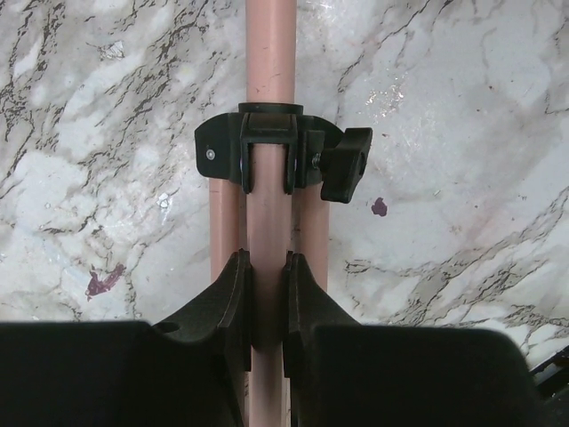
Prompt: Between the point at <462, 239> and the point at <448, 269>, how far is it (mm)? Roughly is fine. Leave out the unit.
Response: 18

Prompt: Next, the distance between the point at <334, 191> and the point at <409, 170>. I need it in mm. Roughly is fine. Leave out the unit.
Response: 67

Prompt: Is the point at <409, 170> less than 120 millimetres out from the lens? (yes/no)
Response: No

